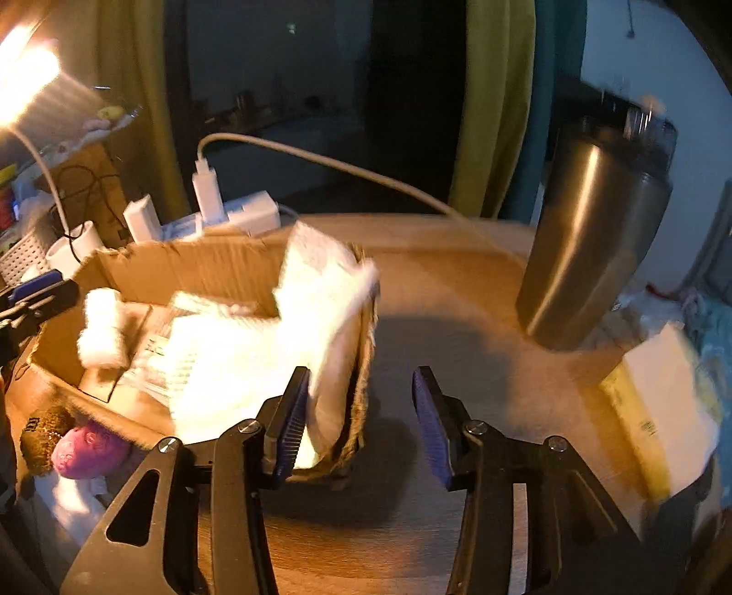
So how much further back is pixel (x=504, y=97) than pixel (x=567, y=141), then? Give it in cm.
My estimate is 39.4 cm.

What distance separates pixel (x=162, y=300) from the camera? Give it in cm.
Somewhere near 20.9 cm.

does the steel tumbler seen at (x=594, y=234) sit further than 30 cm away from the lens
No.

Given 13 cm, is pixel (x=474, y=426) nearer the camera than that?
Yes.

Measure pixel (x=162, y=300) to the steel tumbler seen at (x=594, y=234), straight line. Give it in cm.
~33.4 cm

